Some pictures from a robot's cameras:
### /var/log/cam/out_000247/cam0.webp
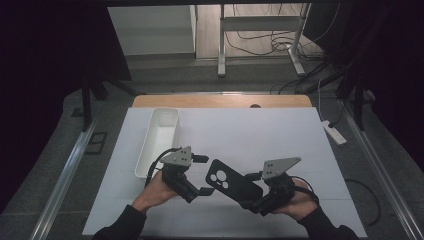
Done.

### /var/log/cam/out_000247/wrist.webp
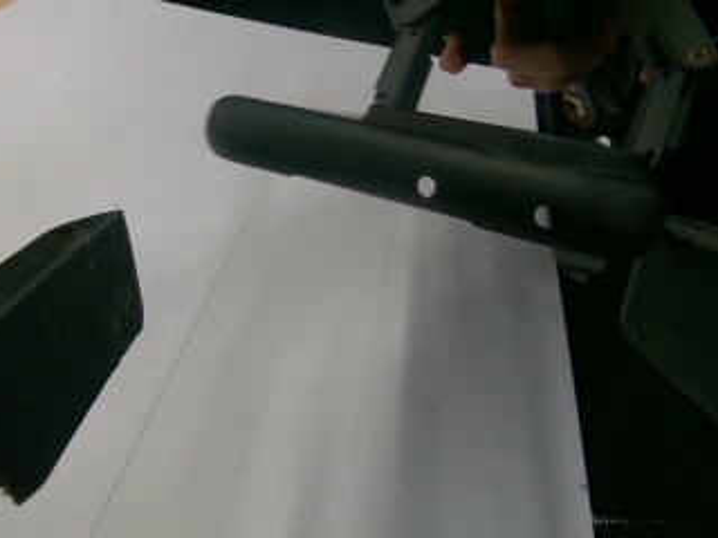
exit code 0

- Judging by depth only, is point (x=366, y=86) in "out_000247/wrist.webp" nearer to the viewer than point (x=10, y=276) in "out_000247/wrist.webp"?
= No
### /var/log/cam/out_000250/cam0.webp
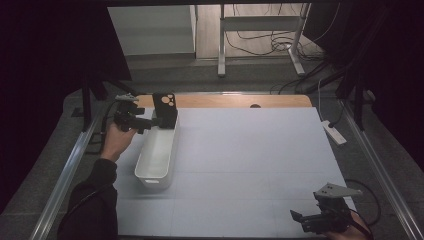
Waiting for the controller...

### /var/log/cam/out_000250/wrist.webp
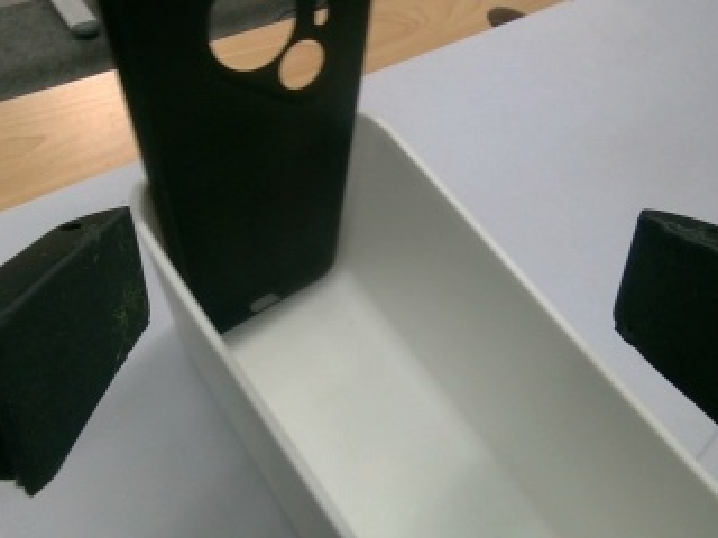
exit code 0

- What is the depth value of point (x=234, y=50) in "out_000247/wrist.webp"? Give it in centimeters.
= 45.5
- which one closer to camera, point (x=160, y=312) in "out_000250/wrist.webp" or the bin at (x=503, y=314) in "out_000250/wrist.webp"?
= bin at (x=503, y=314) in "out_000250/wrist.webp"
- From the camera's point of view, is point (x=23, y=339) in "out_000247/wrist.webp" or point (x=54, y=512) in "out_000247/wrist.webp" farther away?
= point (x=54, y=512) in "out_000247/wrist.webp"
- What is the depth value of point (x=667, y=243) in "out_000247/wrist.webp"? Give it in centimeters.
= 7.9
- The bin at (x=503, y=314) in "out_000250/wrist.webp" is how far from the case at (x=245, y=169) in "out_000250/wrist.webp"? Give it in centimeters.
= 10.3
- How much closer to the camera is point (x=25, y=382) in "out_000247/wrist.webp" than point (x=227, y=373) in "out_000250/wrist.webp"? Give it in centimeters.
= 7.0
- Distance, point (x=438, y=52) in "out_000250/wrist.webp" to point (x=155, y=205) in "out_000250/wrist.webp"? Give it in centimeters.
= 29.5
